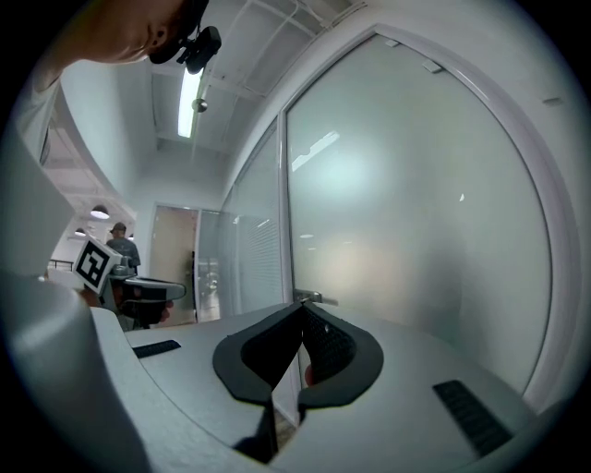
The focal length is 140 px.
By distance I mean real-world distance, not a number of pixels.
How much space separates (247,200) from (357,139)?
3.320 feet

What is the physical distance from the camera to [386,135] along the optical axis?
13.41 inches

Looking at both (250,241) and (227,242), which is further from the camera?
(227,242)

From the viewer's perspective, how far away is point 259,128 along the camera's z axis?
1.171 m

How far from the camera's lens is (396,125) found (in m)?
0.311

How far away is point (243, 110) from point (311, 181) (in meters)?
2.260

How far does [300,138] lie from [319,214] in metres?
0.498

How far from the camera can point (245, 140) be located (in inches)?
63.42

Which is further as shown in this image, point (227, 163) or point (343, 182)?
point (227, 163)

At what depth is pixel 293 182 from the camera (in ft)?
2.356

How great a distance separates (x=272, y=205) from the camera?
2.640 ft

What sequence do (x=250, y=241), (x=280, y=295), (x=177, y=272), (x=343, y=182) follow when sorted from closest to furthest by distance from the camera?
1. (x=343, y=182)
2. (x=280, y=295)
3. (x=250, y=241)
4. (x=177, y=272)

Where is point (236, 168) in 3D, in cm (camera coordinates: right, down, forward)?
(-83.3, -88.7, 168.8)

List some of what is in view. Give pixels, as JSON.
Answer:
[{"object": "handle", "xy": [313, 298]}]

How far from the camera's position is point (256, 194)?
3.404 feet

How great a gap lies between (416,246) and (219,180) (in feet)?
10.535

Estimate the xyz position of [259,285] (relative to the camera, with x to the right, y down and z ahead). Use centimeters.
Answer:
(-26.6, 34.1, 88.7)

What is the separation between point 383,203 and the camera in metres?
0.357
